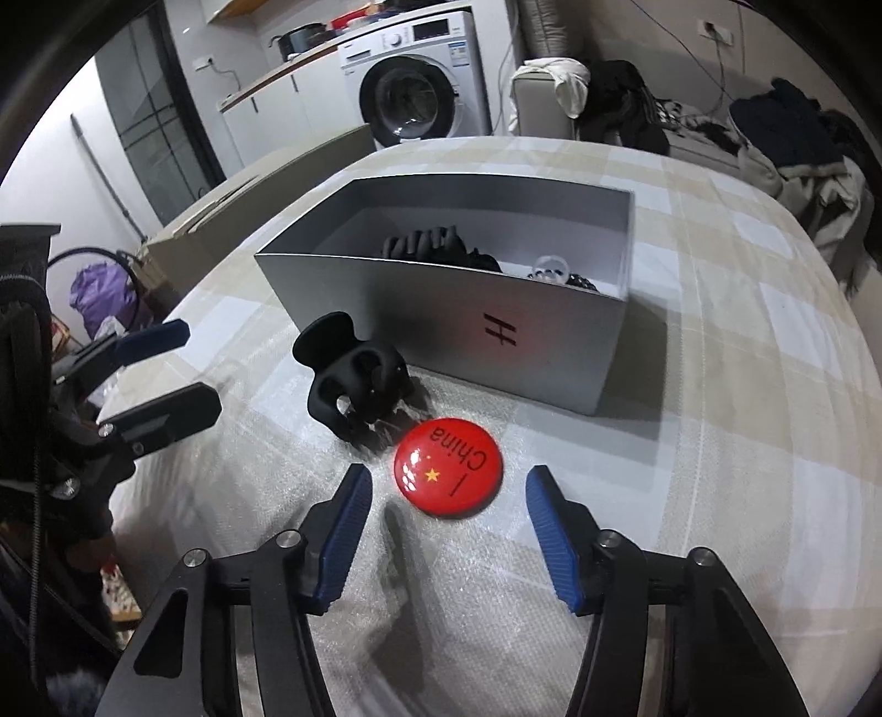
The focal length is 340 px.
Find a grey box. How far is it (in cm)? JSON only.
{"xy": [510, 332], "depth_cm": 12.1}
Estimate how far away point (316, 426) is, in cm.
16.1
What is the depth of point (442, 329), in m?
0.14
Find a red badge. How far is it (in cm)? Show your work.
Location: (448, 461)
Edge pixels: (393, 467), (502, 467)
Span in the image = 502 - 393 = 109 px
Physical span ≈ 4.4 cm
Depth = focal length × physical span / span in the image = 340 × 4.4 / 109 = 13.7 cm
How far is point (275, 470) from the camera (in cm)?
14.8
